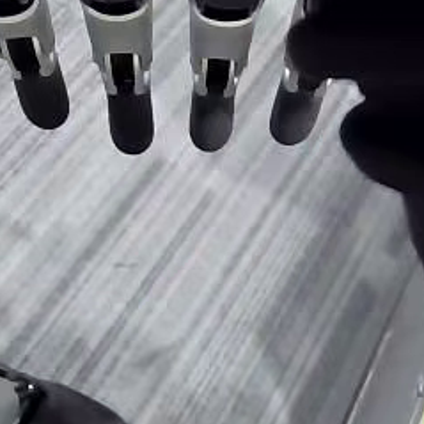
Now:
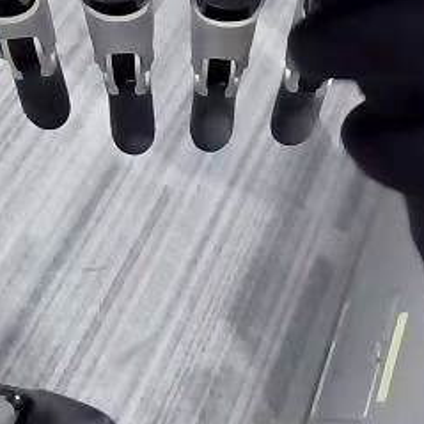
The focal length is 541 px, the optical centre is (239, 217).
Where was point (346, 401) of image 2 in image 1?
out of view
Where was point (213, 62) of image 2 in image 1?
on the gripper
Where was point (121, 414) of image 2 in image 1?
[136, 419]
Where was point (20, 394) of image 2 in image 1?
[34, 384]
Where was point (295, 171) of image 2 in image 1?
[346, 187]
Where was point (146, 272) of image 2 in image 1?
[178, 273]
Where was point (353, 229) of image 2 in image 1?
[403, 256]
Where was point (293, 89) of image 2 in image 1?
on the gripper
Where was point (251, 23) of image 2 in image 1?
on the gripper
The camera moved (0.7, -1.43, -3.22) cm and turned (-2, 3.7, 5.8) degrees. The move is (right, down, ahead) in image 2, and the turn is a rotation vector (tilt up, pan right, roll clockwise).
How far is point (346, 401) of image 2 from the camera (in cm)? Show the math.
Match in image 1: out of view, so can't triangulate
Depth ≈ 58.9 cm
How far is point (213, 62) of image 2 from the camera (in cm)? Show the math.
Match in image 1: it moves with the camera, so can't triangulate
Depth ≈ 14.4 cm
